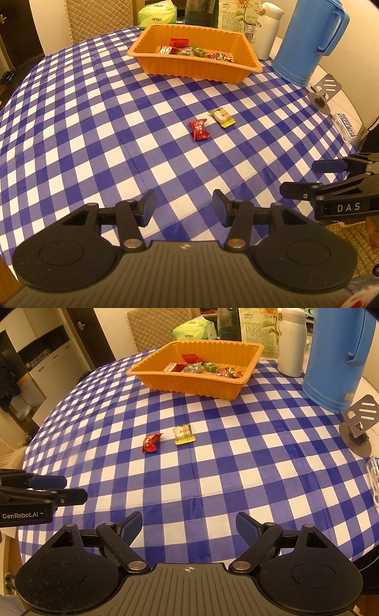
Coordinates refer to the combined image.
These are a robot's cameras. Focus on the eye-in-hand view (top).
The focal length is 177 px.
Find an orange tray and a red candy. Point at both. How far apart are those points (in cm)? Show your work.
Orange tray: pixel (189, 69), depth ≈ 33.4 cm
Red candy: pixel (199, 129), depth ≈ 26.9 cm
Gap in the image plane ≈ 13.5 cm
Depth gap = 33.4 - 26.9 = 6.5 cm
Distance = sqrt(gap in the image plane^2 + depth gap^2) = sqrt(13.5^2 + 6.5^2) = 15.0 cm
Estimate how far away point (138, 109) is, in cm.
30.2
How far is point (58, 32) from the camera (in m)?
0.821
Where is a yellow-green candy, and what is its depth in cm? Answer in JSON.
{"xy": [222, 116], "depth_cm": 29.4}
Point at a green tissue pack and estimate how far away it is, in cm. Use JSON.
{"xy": [157, 14], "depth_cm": 46.4}
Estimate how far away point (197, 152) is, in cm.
26.7
